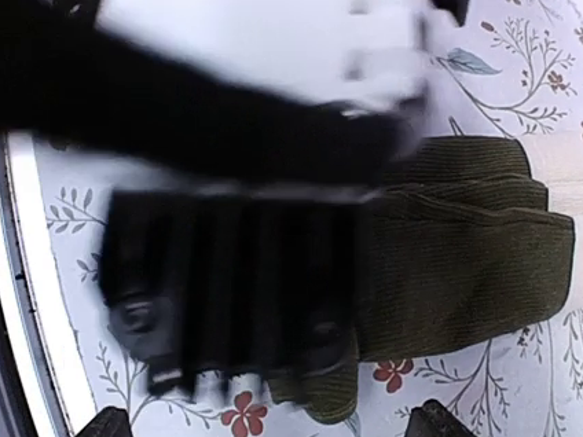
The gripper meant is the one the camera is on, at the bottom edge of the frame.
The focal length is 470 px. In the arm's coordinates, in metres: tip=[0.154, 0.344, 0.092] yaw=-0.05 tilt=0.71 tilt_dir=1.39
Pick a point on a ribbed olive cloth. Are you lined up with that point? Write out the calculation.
Ribbed olive cloth: pixel (472, 254)
Where the gripper would land if lowered vertically: (247, 378)
Gap right in the picture ≈ 0.089 m
Gap up in the picture ≈ 0.043 m
Picture right, in the arm's axes = (cos(yaw), sin(yaw)) = (cos(-0.05), sin(-0.05)) = (0.999, -0.050)
Picture up, in the arm's axes = (-sin(yaw), cos(yaw)) = (0.050, 0.999)
Move = gap right × picture right + gap up × picture up = 0.089 × (0.999, -0.050) + 0.043 × (0.050, 0.999) = (0.091, 0.039) m
Target = tip + move = (0.154, 0.344) + (0.091, 0.039) = (0.245, 0.383) m
Distance to move = √(0.091² + 0.039²) = 0.099 m
Lined up (within 0.02 m)? 0.099 ≥ 0.02, so no
